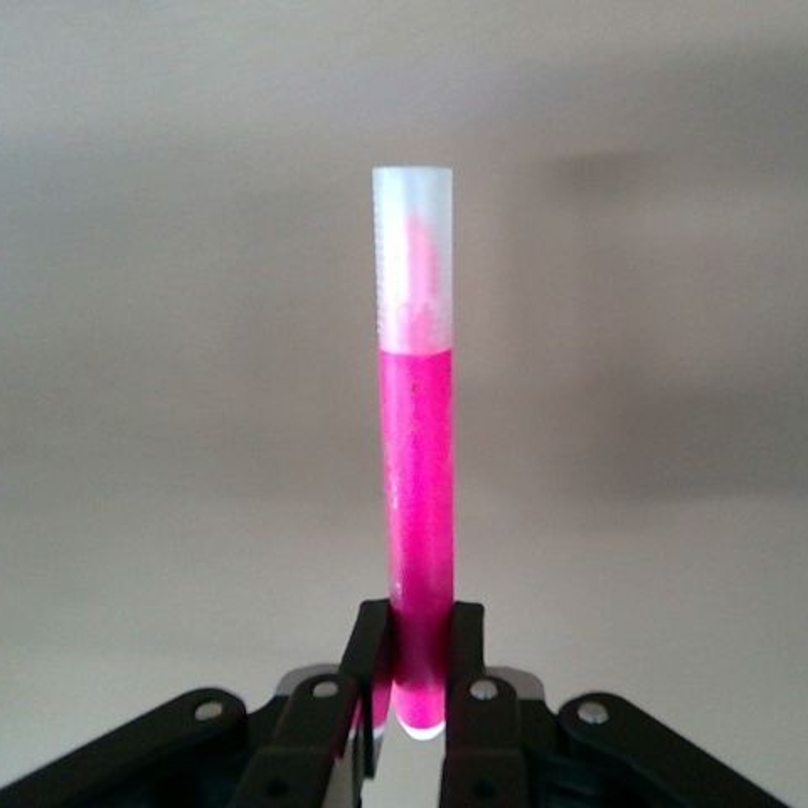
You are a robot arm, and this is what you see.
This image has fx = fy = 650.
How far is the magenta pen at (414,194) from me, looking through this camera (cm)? 12.0cm
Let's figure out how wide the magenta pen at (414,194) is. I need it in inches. 0.6in
